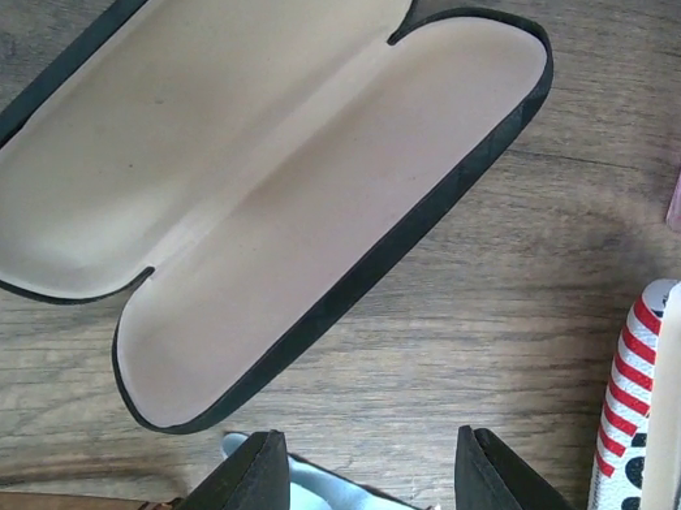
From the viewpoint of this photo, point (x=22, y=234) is 14.5 cm away.
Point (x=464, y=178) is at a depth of 13.5 cm.
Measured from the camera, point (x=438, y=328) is 18.7 cm away.
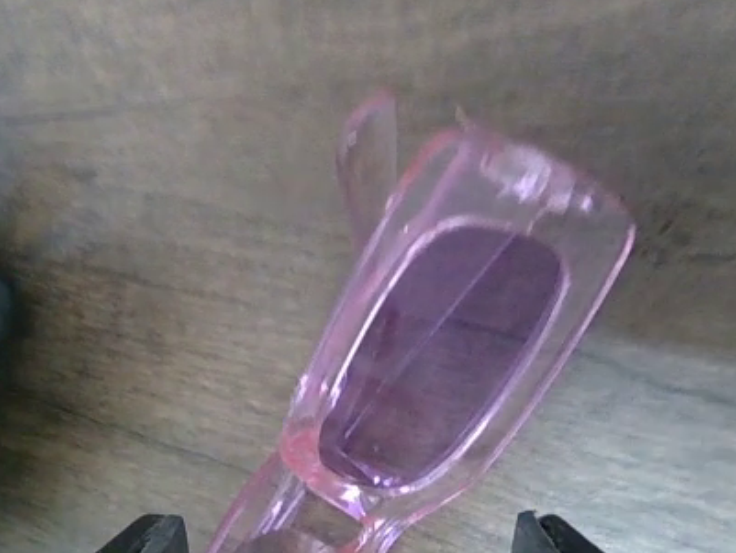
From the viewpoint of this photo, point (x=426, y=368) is 13.8 cm away.
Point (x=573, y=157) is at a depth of 12.2 cm.
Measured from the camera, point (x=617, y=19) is 11.6 cm away.
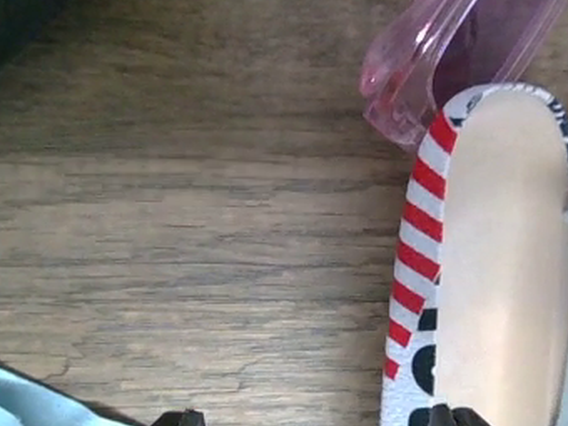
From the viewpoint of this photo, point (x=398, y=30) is 16.5 cm away.
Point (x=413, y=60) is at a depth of 16.4 cm.
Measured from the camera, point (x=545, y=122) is 15.5 cm away.
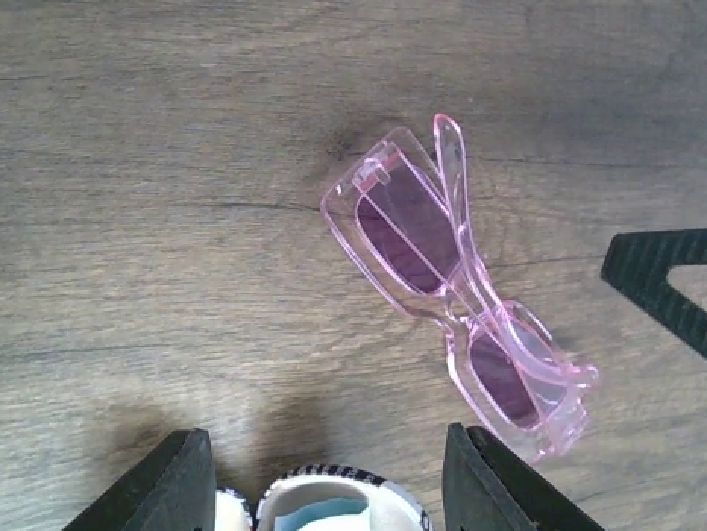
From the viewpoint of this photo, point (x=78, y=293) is 17.4 cm away.
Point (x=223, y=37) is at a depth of 18.4 cm.
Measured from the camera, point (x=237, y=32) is 18.5 cm away.
